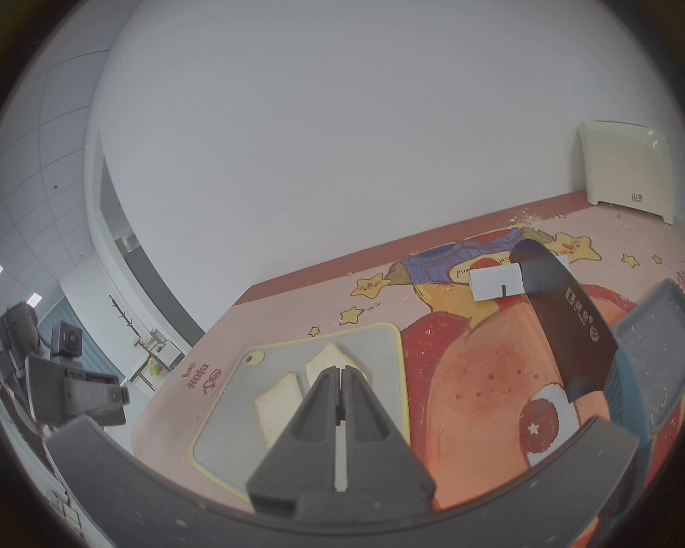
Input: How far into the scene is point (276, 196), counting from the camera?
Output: That's 41.4 cm.
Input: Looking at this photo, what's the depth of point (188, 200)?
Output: I'd estimate 47.2 cm.
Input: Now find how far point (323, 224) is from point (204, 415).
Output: 46.8 cm
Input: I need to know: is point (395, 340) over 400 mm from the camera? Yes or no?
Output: no
